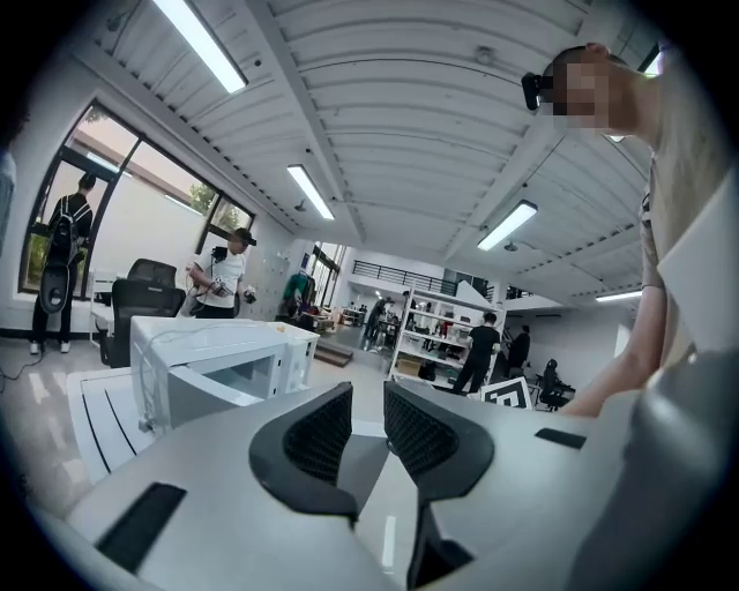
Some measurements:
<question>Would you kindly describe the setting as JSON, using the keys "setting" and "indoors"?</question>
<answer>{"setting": "a large workshop or lab-like room", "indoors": true}</answer>
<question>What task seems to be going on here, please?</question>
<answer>Someone seems to be holding or moving a gripper near a white, open-fronted appliance, perhaps to record a demonstration.</answer>
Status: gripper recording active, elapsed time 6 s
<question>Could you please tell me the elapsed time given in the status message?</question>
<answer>The elapsed time is 6 s.</answer>
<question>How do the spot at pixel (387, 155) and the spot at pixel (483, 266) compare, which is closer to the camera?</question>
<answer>The spot at pixel (387, 155)</answer>
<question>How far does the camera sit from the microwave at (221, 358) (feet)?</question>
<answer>1.0 feet</answer>
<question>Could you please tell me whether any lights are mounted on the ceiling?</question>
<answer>Yes, there are.</answer>
